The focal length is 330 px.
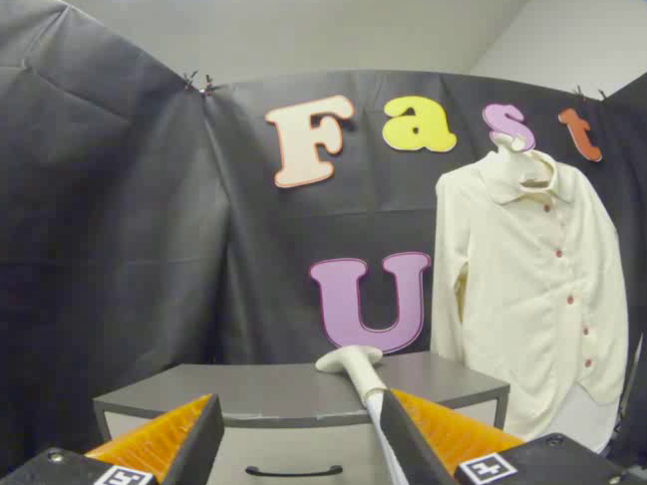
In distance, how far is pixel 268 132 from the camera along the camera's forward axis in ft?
3.018

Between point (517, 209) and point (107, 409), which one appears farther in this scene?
point (517, 209)

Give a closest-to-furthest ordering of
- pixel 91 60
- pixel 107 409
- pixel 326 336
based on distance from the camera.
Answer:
pixel 107 409, pixel 91 60, pixel 326 336

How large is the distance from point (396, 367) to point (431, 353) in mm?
115

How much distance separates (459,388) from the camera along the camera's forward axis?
33.7cm

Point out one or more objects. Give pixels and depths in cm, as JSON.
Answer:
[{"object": "flat tabletop", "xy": [255, 389], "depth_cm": 42.0}, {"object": "white garment steamer", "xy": [353, 362], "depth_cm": 40.8}, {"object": "dark handle", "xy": [293, 472], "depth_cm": 29.1}, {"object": "cream long-sleeved shirt", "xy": [534, 290], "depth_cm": 46.9}]

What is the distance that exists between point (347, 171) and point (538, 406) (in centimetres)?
78.8

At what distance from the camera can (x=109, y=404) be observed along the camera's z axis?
0.947 feet

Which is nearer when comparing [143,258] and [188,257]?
[143,258]

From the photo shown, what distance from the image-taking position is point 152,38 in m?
1.420

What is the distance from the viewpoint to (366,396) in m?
0.314

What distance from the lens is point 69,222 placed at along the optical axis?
446 millimetres

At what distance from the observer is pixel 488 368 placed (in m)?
0.421

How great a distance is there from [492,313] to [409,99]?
32.74 inches

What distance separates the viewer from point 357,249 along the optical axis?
84.7 centimetres

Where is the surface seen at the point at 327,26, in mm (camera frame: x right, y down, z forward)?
(56, -1597, 1650)

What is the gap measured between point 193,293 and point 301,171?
0.474 metres

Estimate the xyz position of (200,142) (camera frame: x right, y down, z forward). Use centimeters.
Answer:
(-35.0, -33.8, 86.3)
